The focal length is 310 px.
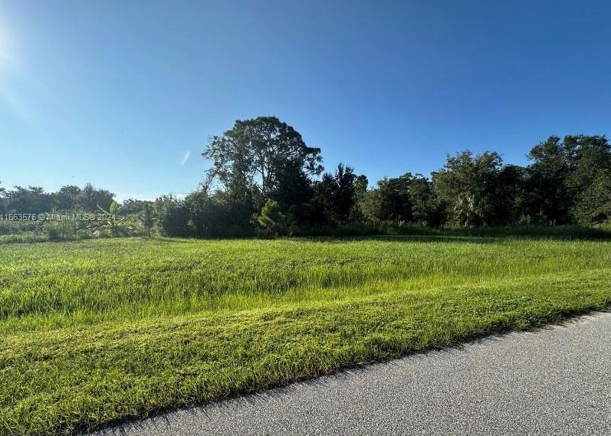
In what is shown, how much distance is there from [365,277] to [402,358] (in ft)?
15.3

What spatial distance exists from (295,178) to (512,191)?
2251 centimetres

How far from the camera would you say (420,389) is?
7.57 feet

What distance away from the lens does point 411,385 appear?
237cm

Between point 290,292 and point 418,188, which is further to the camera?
point 418,188

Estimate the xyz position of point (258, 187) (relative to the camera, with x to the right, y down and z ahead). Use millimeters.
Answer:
(-4294, -2819, 28190)

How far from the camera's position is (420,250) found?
11.4 metres

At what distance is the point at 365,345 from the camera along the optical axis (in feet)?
9.77

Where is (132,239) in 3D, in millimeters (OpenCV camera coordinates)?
(-10249, 1274, 18226)

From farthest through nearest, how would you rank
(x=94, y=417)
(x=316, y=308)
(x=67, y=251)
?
(x=67, y=251) > (x=316, y=308) > (x=94, y=417)

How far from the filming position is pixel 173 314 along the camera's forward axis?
470 centimetres

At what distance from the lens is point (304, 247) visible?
40.0 ft

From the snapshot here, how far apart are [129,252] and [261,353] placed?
987cm

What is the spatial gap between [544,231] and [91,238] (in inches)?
1156

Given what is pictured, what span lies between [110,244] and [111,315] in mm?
11609

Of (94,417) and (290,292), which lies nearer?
(94,417)

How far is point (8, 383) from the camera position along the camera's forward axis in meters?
2.46

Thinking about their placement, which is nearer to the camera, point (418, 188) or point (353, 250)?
point (353, 250)

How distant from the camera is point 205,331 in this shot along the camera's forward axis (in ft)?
11.2

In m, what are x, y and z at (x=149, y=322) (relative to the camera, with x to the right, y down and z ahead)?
(-2.00, 1.34, 3.95)

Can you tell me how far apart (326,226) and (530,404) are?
20.7 meters

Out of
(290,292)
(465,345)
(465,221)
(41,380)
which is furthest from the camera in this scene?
(465,221)

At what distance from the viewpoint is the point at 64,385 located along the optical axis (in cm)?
241
